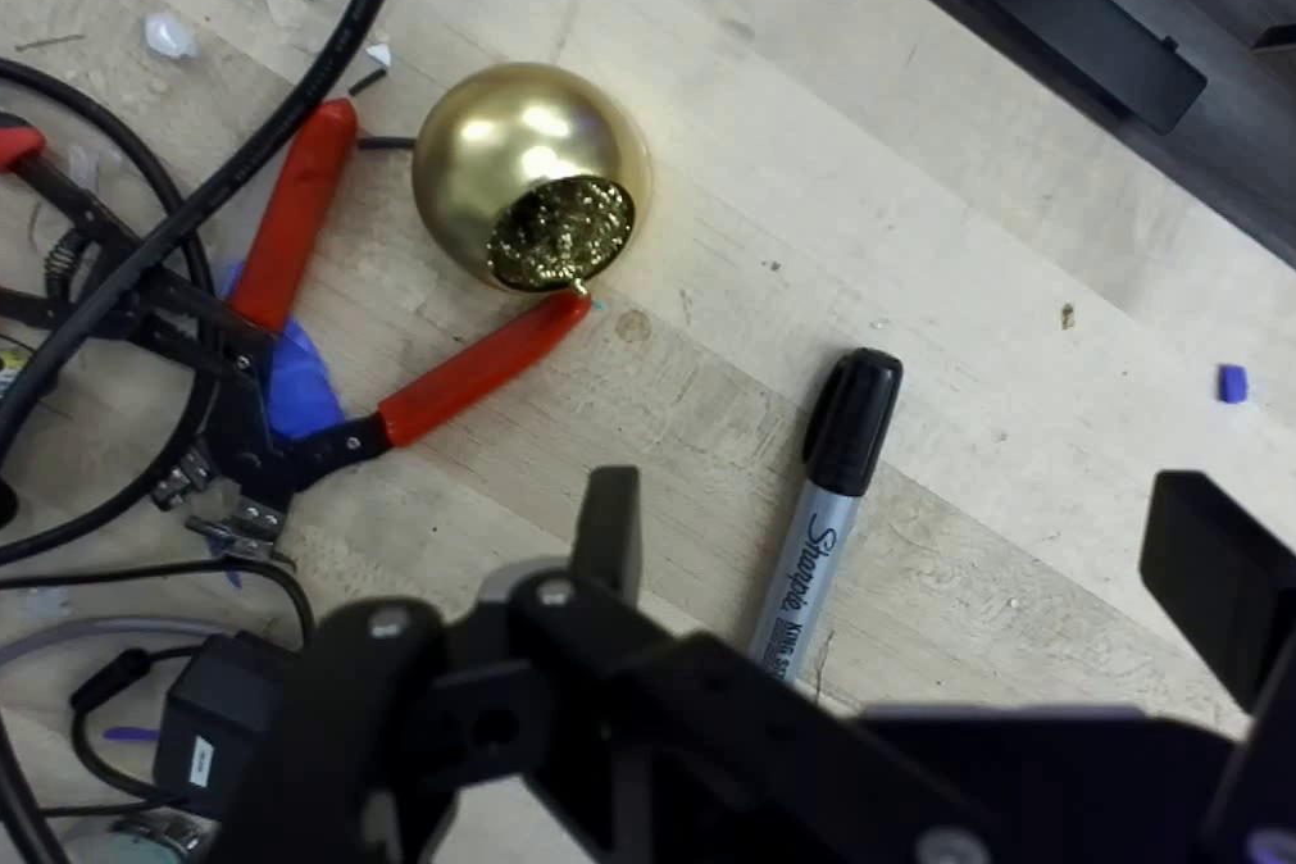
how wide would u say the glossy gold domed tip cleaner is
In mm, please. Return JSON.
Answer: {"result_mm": 66}
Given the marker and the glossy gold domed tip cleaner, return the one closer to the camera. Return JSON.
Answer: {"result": "glossy gold domed tip cleaner"}
